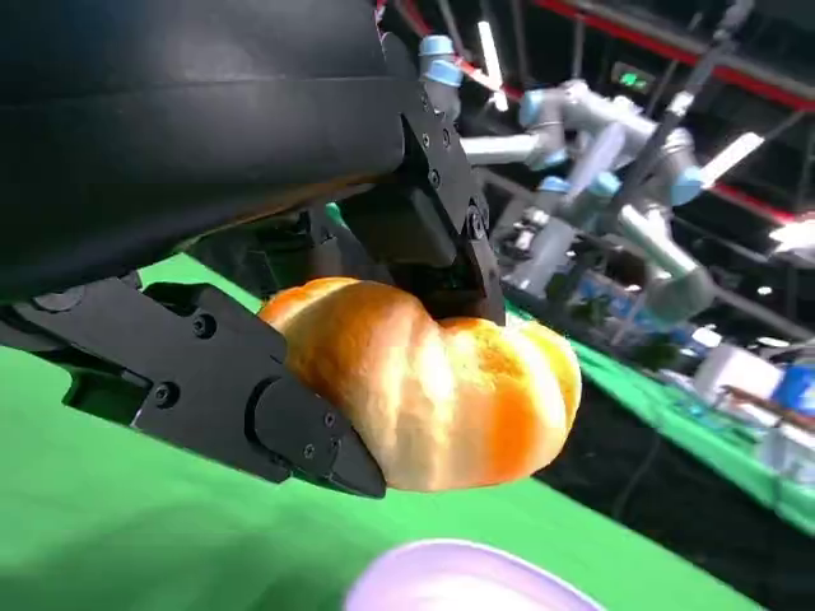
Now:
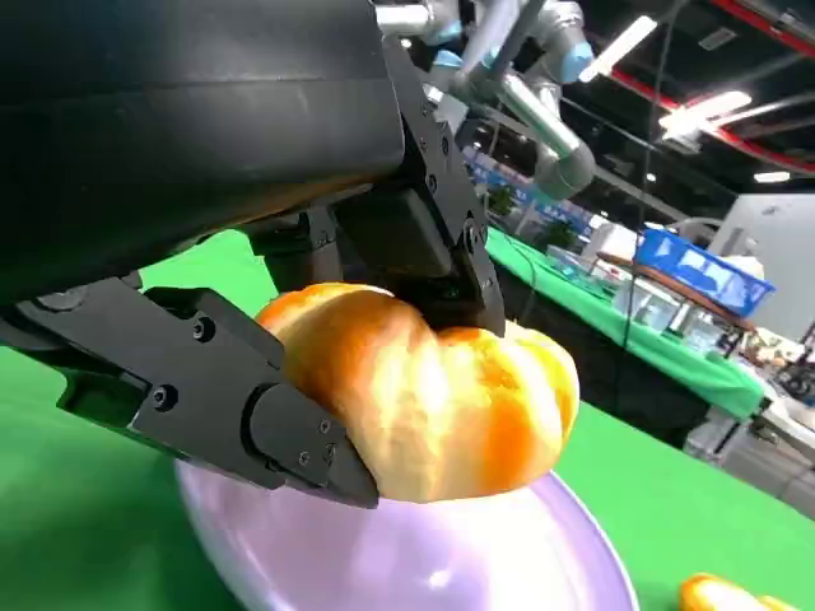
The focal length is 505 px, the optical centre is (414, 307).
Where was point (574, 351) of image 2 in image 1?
[710, 509]
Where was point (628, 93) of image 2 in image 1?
[736, 208]
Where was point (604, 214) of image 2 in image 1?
[711, 327]
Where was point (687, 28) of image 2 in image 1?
[797, 143]
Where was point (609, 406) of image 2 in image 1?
[756, 583]
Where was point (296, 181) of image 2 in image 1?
on the gripper
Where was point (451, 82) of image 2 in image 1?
[557, 205]
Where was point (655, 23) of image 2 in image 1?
[761, 139]
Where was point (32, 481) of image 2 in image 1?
out of view
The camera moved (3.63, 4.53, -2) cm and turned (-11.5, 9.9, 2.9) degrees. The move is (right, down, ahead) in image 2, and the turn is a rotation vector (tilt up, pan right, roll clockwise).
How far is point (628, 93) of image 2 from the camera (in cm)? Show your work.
Match in image 1: (736, 208)
Lens distortion: small
Corrected for the turn = (736, 208) rotated by (11.5, -9.9, -2.9) degrees = (632, 97)
Disparity in x = 632 - 628 = 4 px, too small to triangulate
Estimated depth ~ 538.4 cm
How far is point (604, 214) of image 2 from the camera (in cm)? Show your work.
Match in image 1: (711, 327)
Lens distortion: small
Corrected for the turn = (711, 327) rotated by (11.5, -9.9, -2.9) degrees = (605, 215)
Disparity in x = 605 - 604 = 1 px, too small to triangulate
Estimated depth ~ 561.4 cm
